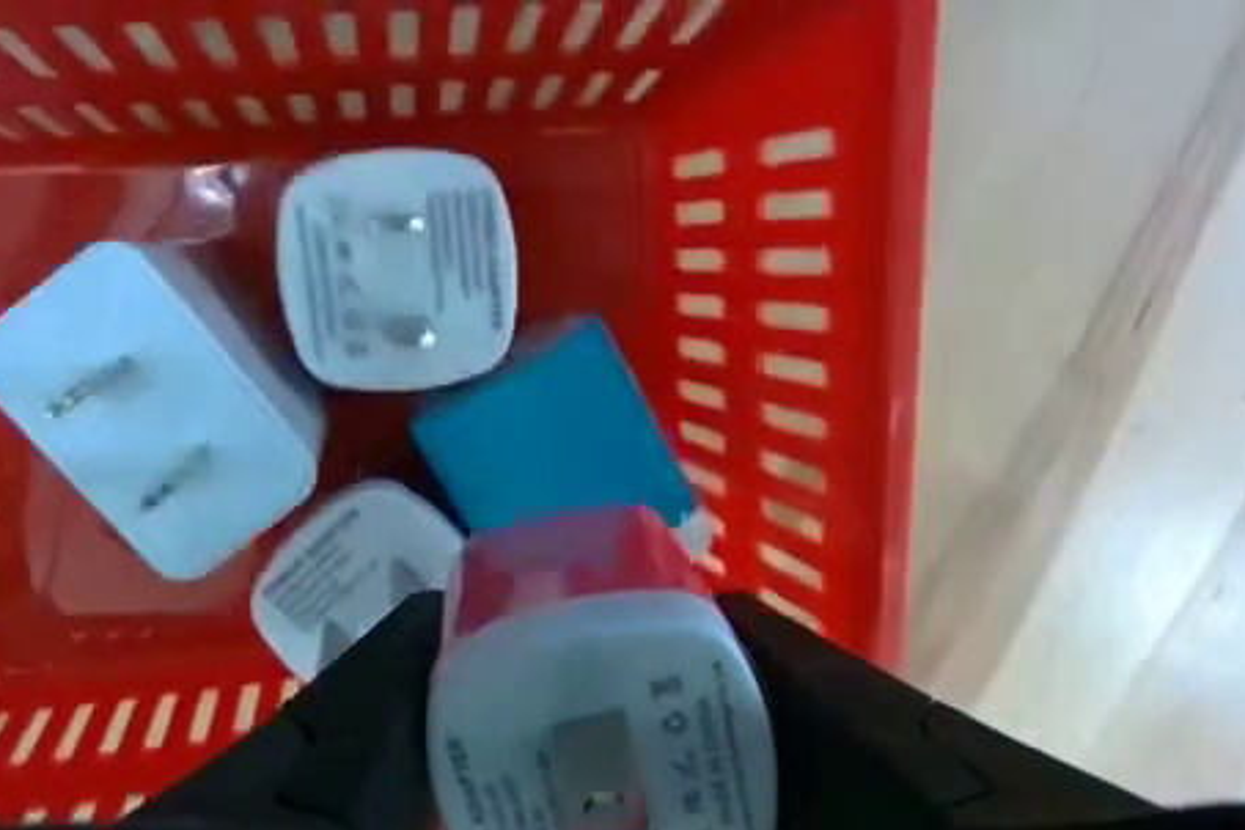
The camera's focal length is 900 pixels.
The width across the chunky white cube-shaped adapter at pixel [138, 383] works out to 1.5 inches.
The chunky white cube-shaped adapter at pixel [138, 383] sits 4.1 inches from the camera.
